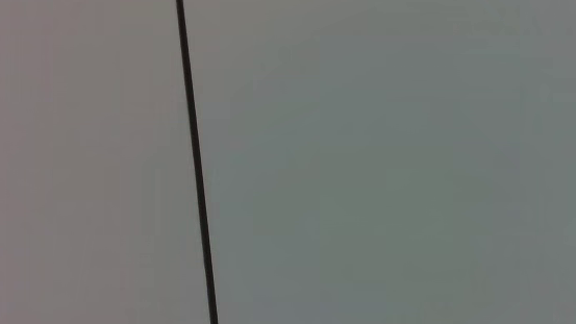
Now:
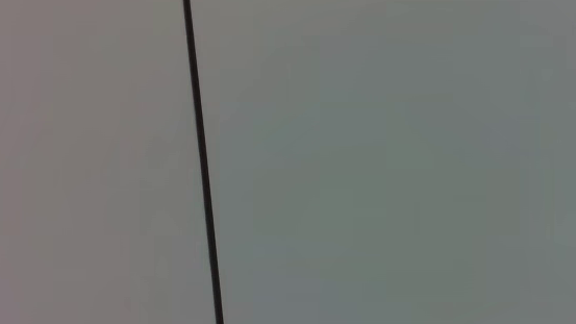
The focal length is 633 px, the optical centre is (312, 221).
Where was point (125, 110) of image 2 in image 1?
[120, 117]
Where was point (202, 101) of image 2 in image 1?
[196, 108]
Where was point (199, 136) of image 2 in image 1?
[193, 143]
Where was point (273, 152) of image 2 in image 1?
[266, 158]
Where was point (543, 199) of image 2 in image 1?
[531, 202]
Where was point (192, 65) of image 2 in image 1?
[185, 72]
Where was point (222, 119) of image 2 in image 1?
[215, 125]
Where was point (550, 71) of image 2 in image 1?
[537, 77]
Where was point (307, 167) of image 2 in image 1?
[300, 172]
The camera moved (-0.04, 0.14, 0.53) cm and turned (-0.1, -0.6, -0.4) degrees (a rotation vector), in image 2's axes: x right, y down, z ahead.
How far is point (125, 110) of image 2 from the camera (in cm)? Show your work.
In image 1: (120, 117)
Lens distortion: small
With the camera's turn undone = (120, 117) rotated by (0.1, 0.6, 0.4) degrees = (128, 115)
Disparity in y = 115 - 110 = 5 px, too small to triangulate
Estimated depth ~ 33.7 cm
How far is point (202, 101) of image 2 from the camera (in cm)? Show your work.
In image 1: (196, 108)
Lens distortion: small
With the camera's turn undone = (196, 108) rotated by (0.1, 0.6, 0.4) degrees = (204, 106)
Disparity in y = 106 - 101 = 5 px, too small to triangulate
Estimated depth ~ 33.5 cm
